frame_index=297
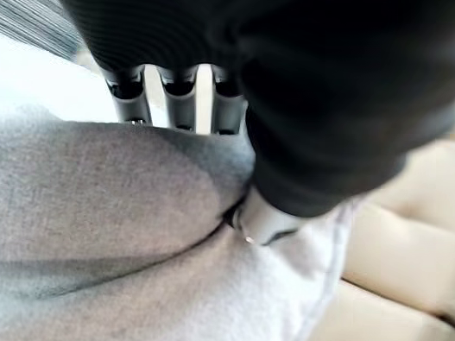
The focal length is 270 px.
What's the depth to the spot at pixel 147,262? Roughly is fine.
10cm.
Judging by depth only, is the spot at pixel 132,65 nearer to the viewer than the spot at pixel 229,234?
Yes.
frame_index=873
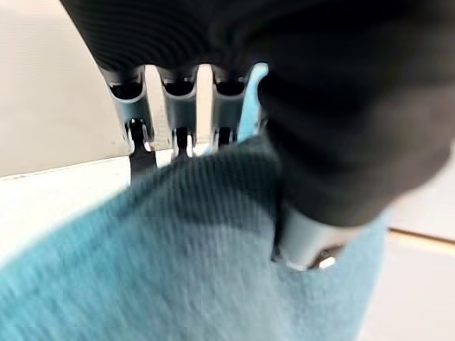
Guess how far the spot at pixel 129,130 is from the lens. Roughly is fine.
14cm.
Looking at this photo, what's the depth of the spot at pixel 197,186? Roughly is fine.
8cm.
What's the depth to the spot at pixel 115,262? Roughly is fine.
6cm.
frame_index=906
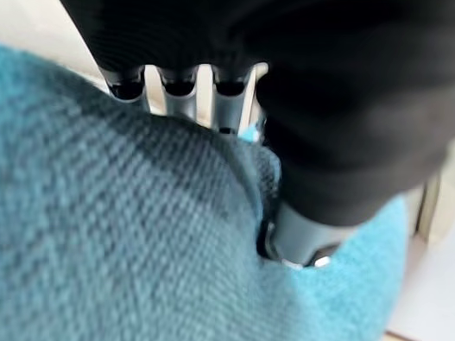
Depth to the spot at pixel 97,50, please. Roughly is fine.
8cm.
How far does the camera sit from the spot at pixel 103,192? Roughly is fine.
6cm.
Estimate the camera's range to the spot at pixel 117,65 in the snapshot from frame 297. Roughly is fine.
9cm.
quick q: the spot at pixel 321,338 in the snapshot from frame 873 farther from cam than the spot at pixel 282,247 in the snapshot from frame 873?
Yes.
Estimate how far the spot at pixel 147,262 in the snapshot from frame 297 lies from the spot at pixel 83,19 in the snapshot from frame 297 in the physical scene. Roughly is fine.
8cm.
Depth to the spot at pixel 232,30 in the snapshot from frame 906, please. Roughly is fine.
6cm.
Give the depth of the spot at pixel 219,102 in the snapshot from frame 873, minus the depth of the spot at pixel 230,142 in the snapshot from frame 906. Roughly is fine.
2cm.
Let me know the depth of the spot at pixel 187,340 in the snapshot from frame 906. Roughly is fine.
7cm.
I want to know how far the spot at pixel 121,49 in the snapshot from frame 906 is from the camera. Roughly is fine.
8cm.
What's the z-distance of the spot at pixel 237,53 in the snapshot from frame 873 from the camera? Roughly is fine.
7cm.
